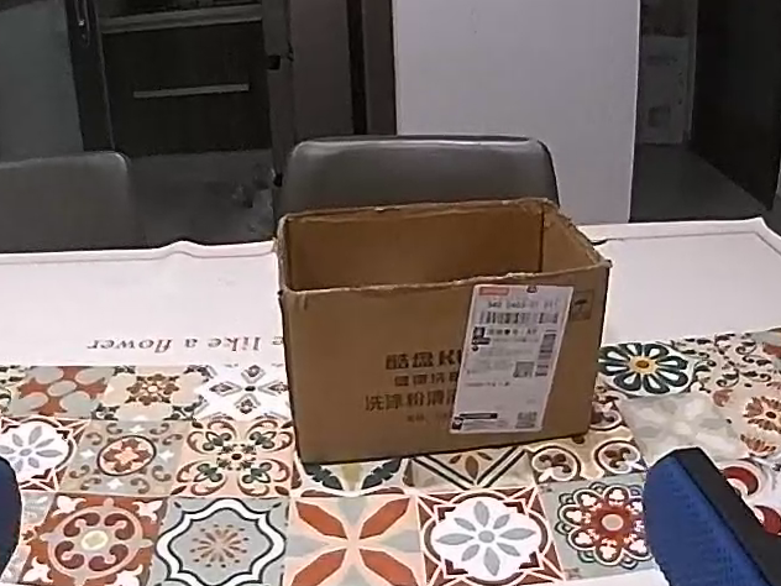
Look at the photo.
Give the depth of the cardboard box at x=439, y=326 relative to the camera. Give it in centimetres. It's about 52.1 cm away.
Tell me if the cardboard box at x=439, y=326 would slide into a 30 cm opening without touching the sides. yep
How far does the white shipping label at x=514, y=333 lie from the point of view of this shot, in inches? 20.7 in or so.
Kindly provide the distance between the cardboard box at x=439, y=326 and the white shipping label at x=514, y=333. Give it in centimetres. They're about 5.6 cm apart.
